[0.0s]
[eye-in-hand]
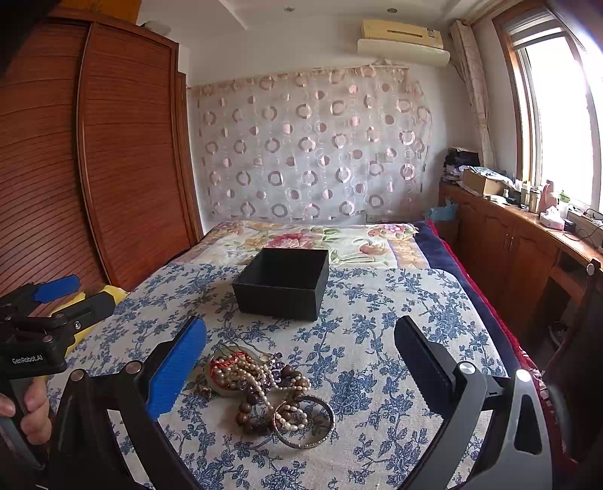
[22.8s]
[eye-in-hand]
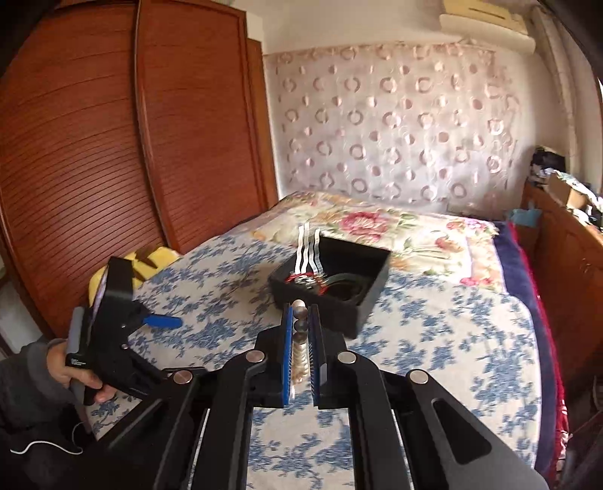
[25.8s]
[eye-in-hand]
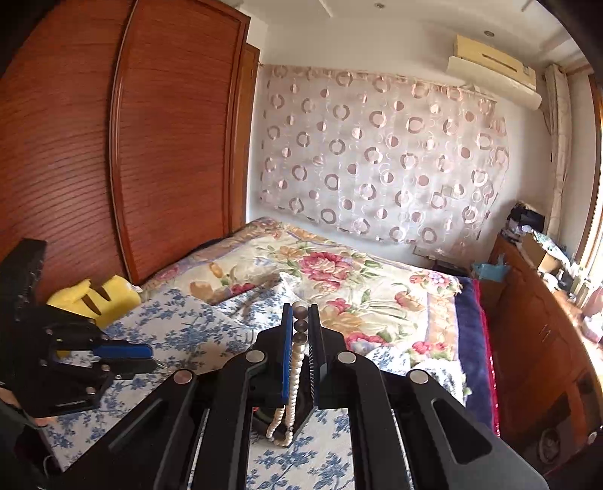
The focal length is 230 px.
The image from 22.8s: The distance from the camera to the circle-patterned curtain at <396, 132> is 5.4 feet.
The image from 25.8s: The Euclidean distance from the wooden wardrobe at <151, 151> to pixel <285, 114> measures 4.9 feet.
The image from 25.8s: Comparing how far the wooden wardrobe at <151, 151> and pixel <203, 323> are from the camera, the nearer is pixel <203, 323>.
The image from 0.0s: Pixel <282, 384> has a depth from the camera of 0.8 feet.
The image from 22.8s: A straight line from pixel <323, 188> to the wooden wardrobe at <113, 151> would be 6.3 feet long.
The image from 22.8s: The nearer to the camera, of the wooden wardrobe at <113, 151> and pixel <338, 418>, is pixel <338, 418>.
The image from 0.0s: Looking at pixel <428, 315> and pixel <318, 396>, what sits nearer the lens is pixel <318, 396>.
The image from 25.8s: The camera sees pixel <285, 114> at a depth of 6.2 feet.
